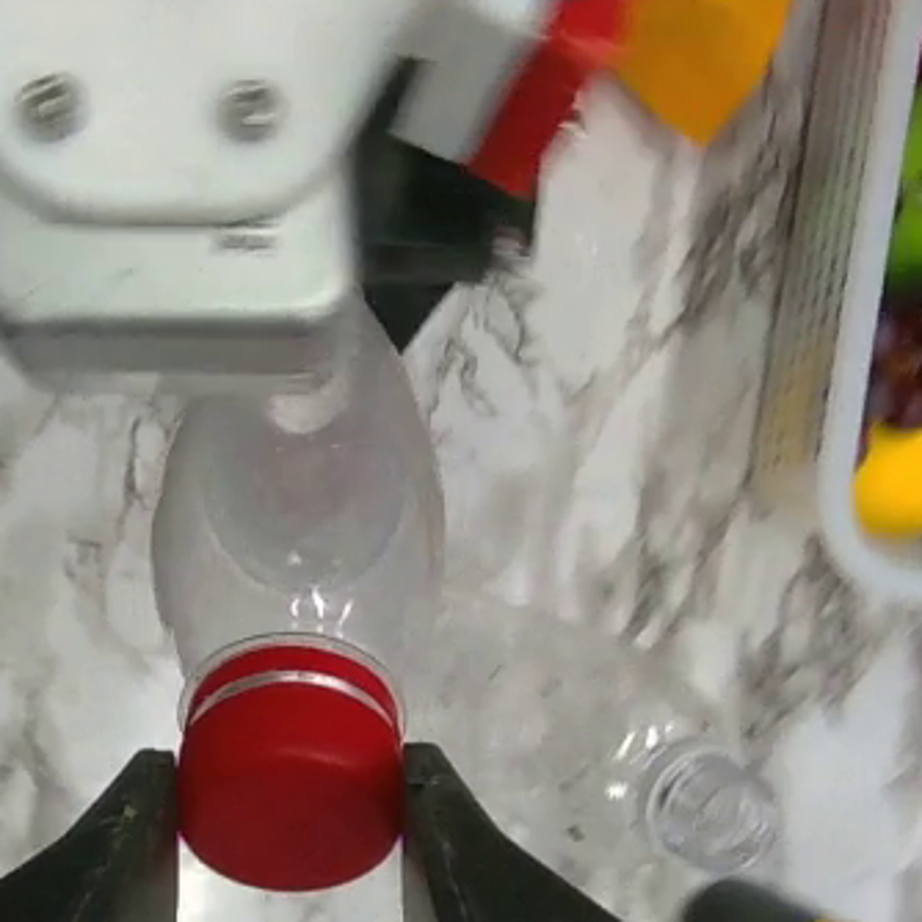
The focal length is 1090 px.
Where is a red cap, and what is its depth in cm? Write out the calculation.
Position in the image: (291, 779)
Endpoints: (289, 641), (289, 890)
Apparent size = 890 - 641 = 249 px
True size: about 3.4 cm
Depth = focal length * true size / apparent size = 1090 * 3.4 / 249 = 14.9 cm
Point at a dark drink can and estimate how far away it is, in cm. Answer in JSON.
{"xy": [774, 920], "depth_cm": 45.3}
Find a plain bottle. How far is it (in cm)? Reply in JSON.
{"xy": [697, 801], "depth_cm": 26.4}
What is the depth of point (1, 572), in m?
0.414
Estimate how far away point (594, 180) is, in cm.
45.4
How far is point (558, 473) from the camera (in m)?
0.460
